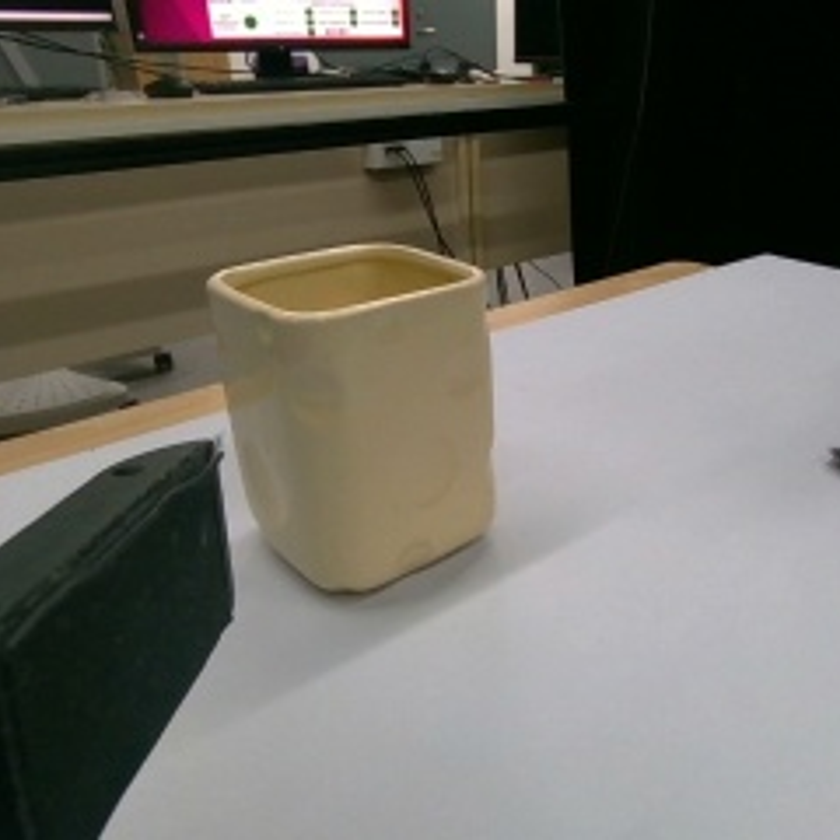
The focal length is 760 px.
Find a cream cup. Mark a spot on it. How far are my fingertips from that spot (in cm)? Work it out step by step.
Where the fingertips would meet: at (577, 470), depth ~ 11.4 cm
Cream cup: at (351, 411), depth ~ 24.2 cm
Forward = object depth - fingertip depth = 24.2 - 11.4 = 12.8 cm
Right of the fingertips ~ -6.1 cm
Down from the fingertips ~ -1.0 cm
Straight-line distance = sqrt(forward**2 + right**2 + down**2) = sqrt(12.8**2 + (-6.1)**2 + (-1.0)**2) = 14.2 cm
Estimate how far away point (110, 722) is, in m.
0.068
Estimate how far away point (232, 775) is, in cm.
21.0
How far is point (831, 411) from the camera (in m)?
0.415
